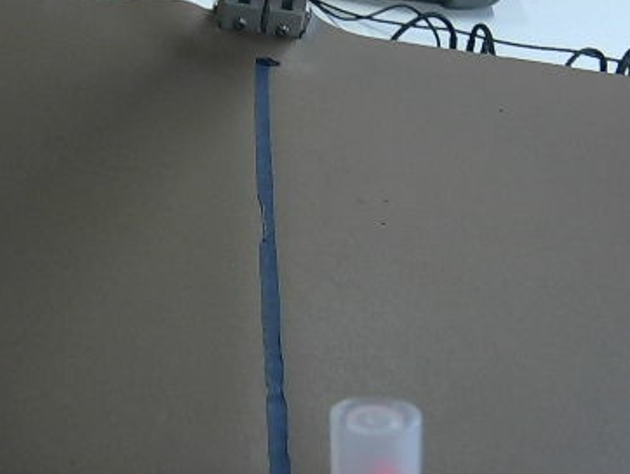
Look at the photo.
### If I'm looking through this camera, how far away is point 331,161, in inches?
21.0 inches

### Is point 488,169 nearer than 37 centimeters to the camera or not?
no

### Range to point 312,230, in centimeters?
48.5 centimeters

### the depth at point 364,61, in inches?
24.7 inches

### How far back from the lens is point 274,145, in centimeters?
53.3 centimeters

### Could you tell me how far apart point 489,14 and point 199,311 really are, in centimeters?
66.0 centimeters

